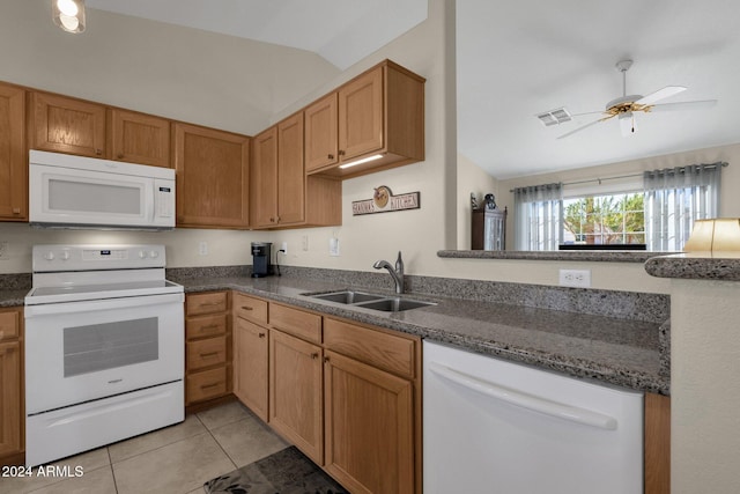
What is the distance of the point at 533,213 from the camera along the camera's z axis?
6.29 meters

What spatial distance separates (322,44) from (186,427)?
3.50 meters

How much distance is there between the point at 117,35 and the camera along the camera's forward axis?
2646 millimetres

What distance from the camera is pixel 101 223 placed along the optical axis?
2250mm

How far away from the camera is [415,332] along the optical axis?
1.22 meters

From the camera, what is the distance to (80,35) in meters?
2.51

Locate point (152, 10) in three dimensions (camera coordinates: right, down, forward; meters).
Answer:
(-1.70, -1.84, 2.71)

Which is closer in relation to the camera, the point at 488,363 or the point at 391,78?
the point at 488,363

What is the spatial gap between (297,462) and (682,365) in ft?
6.04

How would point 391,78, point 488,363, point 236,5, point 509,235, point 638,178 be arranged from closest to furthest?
1. point 488,363
2. point 391,78
3. point 236,5
4. point 638,178
5. point 509,235

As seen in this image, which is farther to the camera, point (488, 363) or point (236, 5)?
point (236, 5)

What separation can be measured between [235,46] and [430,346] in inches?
131

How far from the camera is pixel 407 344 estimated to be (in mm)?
1256

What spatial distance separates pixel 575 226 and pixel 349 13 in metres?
5.09

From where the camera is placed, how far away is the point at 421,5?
2910 millimetres

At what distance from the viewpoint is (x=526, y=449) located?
93 cm

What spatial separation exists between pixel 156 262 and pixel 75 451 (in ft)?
4.16

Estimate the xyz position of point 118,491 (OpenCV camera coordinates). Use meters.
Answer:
(-1.21, 1.17, 1.67)

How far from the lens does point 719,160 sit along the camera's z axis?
4.65m

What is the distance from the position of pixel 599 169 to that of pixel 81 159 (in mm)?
6563

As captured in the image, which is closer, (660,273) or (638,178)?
(660,273)

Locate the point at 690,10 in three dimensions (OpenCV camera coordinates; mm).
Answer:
(2453, -1803, 2652)

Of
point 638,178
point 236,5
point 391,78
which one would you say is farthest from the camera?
point 638,178
